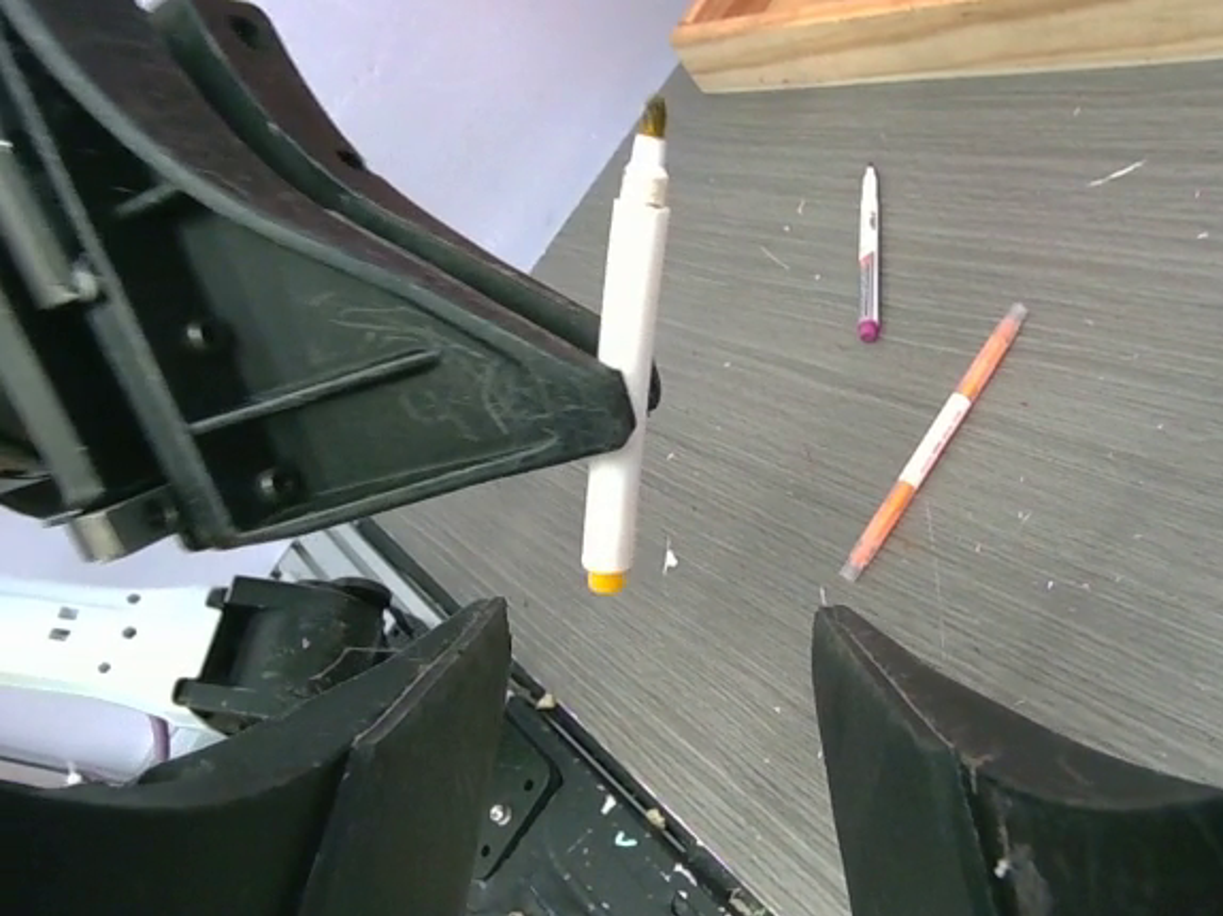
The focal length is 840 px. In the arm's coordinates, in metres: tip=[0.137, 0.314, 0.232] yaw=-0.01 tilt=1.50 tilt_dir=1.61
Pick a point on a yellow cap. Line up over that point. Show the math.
Yellow cap: pixel (604, 584)
Going straight down, the gripper lands at: (1020, 857)
Error right in the picture ≈ -0.012 m
Error up in the picture ≈ 0.012 m
Picture right, in the arm's axes = (cos(yaw), sin(yaw)) = (cos(-0.01), sin(-0.01)) = (1.000, -0.010)
Picture up, in the arm's axes = (-sin(yaw), cos(yaw)) = (0.010, 1.000)
Move = error right · picture right + error up · picture up = -0.012 · (1.000, -0.010) + 0.012 · (0.010, 1.000) = (-0.012, 0.012) m
New position = tip + move = (0.137, 0.314) + (-0.012, 0.012) = (0.125, 0.326) m
Length of the move = √((-0.012)² + 0.012²) = 0.017 m
Lined up to begin with (within 0.02 m)? 0.017 < 0.02, so yes
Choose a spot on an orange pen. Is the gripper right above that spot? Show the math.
Orange pen: pixel (887, 516)
Going straight down, the gripper lands at: (1020, 857)
Error right in the picture ≈ -0.020 m
Error up in the picture ≈ 0.150 m
Picture right, in the arm's axes = (cos(yaw), sin(yaw)) = (cos(-0.01), sin(-0.01)) = (1.000, -0.010)
Picture up, in the arm's axes = (-sin(yaw), cos(yaw)) = (0.010, 1.000)
Move = error right · picture right + error up · picture up = -0.020 · (1.000, -0.010) + 0.150 · (0.010, 1.000) = (-0.018, 0.150) m
New position = tip + move = (0.137, 0.314) + (-0.018, 0.150) = (0.119, 0.464) m
Length of the move = √((-0.018)² + 0.150²) = 0.151 m
Lined up (within 0.02 m)? 0.151 ≥ 0.02, so no
